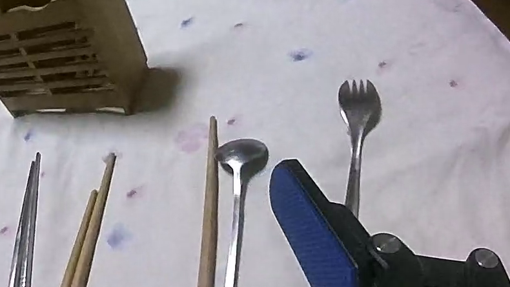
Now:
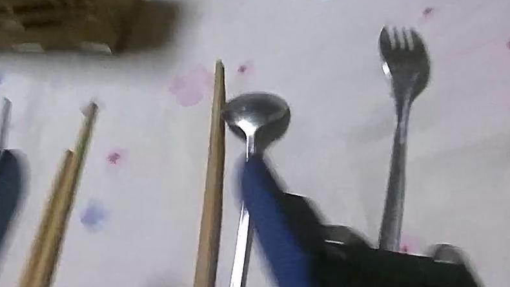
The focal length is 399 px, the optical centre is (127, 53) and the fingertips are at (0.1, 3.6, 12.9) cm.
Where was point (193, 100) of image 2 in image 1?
[193, 148]
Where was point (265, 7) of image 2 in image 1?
[249, 71]
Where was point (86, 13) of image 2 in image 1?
[104, 82]
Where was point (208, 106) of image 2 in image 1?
[205, 151]
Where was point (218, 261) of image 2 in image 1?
[216, 267]
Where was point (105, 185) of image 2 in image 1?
[124, 215]
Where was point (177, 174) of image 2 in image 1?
[181, 203]
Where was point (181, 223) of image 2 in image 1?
[186, 240]
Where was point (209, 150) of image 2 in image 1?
[206, 184]
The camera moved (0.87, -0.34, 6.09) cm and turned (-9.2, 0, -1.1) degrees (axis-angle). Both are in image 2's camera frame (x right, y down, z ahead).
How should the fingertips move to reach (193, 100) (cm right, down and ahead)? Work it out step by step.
Match in image 1: (193, 148)
Lens distortion: too large to triangulate
Depth ≈ 22.0 cm
Right of the camera = (x - centre x) · depth / focal length = (193 - 127) · 22.0 / 399 = 3.6 cm
Down from the camera = (y - centre y) · depth / focal length = (100 - 53) · 22.0 / 399 = 2.6 cm
From the fingertips = (right, down, depth) - fingertips = (3.6, 2.6, 22.0) - (0.1, 3.6, 12.9) = (3.5, -1.0, 9.1) cm
Would the fingertips close on that exact spot? no
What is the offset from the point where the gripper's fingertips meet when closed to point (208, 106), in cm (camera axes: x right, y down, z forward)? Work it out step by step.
Match in image 1: (205, 151)
Lens distortion: too large to triangulate
Depth ≈ 21.3 cm
Right of the camera = (x - centre x) · depth / focal length = (208 - 127) · 21.3 / 399 = 4.3 cm
Down from the camera = (y - centre y) · depth / focal length = (106 - 53) · 21.3 / 399 = 2.8 cm
From the fingertips = (right, down, depth) - fingertips = (4.3, 2.8, 21.3) - (0.1, 3.6, 12.9) = (4.2, -0.8, 8.4) cm
Would the fingertips close on that exact spot? no
